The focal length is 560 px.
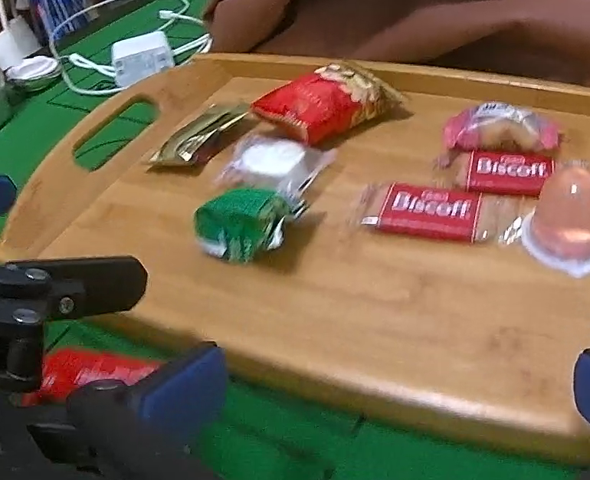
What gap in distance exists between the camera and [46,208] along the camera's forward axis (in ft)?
1.058

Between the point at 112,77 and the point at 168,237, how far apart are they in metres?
0.295

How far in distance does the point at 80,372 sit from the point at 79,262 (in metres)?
0.062

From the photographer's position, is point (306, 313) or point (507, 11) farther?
point (507, 11)

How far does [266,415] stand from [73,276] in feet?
0.317

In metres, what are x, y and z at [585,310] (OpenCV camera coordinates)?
(0.120, 0.031, 0.216)

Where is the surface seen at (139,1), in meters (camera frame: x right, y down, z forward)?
(-0.227, -0.321, 0.725)

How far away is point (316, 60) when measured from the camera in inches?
16.12

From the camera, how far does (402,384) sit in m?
0.188

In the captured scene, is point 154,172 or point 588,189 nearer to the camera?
point 588,189

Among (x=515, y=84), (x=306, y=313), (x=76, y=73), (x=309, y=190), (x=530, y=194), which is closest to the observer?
(x=306, y=313)

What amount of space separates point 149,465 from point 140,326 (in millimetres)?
178

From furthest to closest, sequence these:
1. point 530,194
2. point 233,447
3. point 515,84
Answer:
point 515,84
point 530,194
point 233,447

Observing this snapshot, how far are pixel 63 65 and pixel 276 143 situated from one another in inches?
15.54

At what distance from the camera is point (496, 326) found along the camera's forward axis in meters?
0.220

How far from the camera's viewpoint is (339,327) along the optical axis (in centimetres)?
23.6

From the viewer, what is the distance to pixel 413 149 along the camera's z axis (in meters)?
0.326

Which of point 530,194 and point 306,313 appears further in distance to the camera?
point 530,194

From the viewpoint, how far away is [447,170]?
30.4 centimetres

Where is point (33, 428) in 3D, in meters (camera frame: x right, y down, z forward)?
(-0.043, 0.030, 0.082)

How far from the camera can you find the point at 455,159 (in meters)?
0.304

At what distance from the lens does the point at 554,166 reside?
11.42 inches

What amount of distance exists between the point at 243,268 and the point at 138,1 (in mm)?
597
